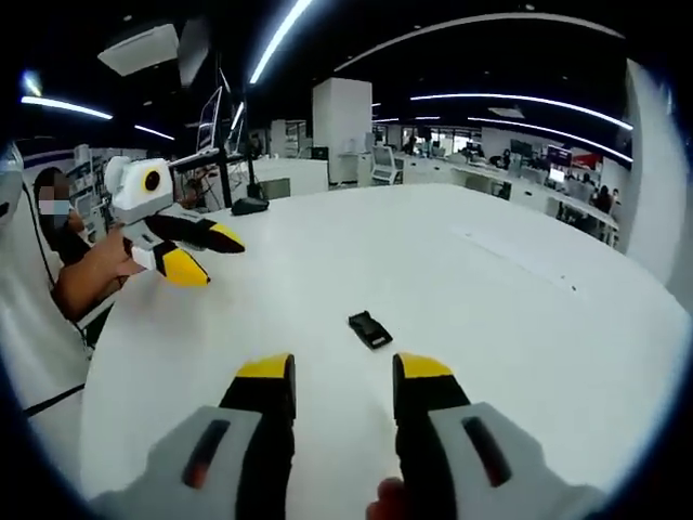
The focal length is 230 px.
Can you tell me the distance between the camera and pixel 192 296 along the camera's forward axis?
231 millimetres

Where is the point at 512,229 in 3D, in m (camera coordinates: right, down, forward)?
(0.395, -0.069, 0.430)

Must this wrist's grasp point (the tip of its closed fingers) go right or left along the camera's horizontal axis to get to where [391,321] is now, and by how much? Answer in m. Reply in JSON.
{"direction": "right", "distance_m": 0.031}

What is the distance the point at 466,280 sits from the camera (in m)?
0.258

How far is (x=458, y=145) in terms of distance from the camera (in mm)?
4446

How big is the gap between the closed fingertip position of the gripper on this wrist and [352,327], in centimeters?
6.8

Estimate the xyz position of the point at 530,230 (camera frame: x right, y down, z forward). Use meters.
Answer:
(0.464, -0.071, 0.432)

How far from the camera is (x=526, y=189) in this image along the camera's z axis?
1545mm

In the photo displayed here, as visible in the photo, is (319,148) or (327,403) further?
(319,148)

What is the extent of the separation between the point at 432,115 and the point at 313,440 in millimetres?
6126

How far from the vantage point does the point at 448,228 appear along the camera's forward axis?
0.419m

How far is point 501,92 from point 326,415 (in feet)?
17.481

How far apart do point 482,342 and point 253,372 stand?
0.183 metres

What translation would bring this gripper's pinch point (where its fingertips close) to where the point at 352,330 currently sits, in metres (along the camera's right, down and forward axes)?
(-0.005, 0.008, 0.066)

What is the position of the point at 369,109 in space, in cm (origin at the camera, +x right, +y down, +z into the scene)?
(54.6, -330.3, 429.6)

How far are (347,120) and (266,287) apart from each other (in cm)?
498.7

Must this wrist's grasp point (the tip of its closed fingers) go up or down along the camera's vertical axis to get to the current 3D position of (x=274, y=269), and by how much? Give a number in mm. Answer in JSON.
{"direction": "up", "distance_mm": 41}

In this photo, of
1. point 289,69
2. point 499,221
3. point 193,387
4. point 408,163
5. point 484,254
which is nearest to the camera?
point 193,387

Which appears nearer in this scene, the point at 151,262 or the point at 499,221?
the point at 151,262

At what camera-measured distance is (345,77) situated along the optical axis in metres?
3.896

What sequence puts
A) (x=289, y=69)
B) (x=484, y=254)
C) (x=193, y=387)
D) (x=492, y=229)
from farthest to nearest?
(x=289, y=69)
(x=492, y=229)
(x=484, y=254)
(x=193, y=387)

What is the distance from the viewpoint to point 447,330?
0.610 ft

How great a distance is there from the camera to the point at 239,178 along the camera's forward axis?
5.698ft

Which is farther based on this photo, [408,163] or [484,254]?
[408,163]

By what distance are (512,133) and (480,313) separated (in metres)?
5.895

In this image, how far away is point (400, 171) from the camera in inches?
119.41

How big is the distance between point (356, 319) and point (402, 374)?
0.366 feet
